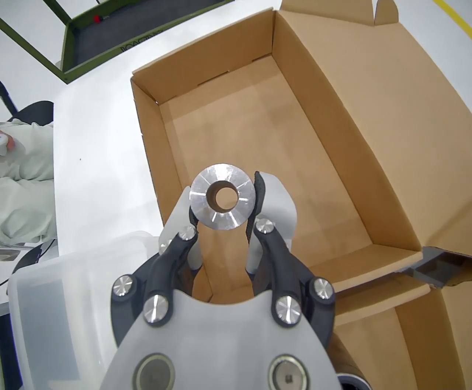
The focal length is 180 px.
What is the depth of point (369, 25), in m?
0.265
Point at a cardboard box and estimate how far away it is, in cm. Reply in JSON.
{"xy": [322, 95], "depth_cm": 19.6}
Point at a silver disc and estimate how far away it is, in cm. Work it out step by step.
Position in the image: (218, 176)
Opposite edges: (189, 196), (255, 196)
Apparent size = 255 - 189 = 66 px
Physical size ≈ 3.9 cm
Depth = focal length × physical size / apparent size = 180 × 3.9 / 66 = 10.6 cm
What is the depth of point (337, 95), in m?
0.173
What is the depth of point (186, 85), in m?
0.281
